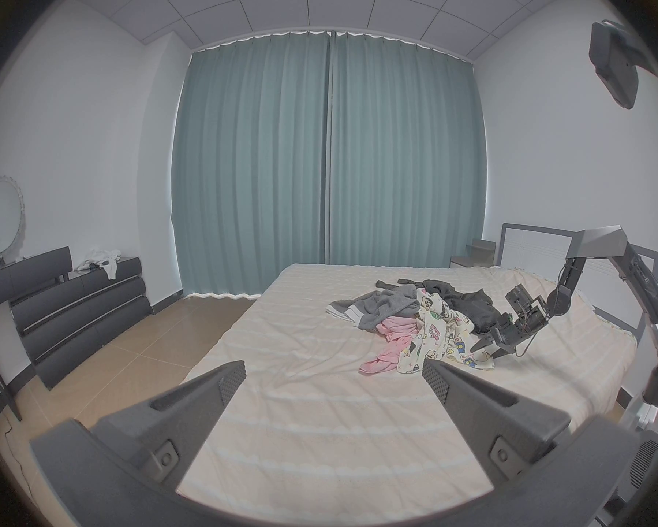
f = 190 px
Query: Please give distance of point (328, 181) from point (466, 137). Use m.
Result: 1.56
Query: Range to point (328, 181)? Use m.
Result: 1.57
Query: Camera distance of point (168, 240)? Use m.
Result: 1.58
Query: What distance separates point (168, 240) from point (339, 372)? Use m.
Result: 2.09
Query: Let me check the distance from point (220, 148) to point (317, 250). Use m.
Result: 1.36
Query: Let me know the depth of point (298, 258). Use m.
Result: 1.75
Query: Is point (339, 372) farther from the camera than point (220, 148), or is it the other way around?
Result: point (220, 148)
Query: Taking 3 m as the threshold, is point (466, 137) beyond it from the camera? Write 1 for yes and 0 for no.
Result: 0
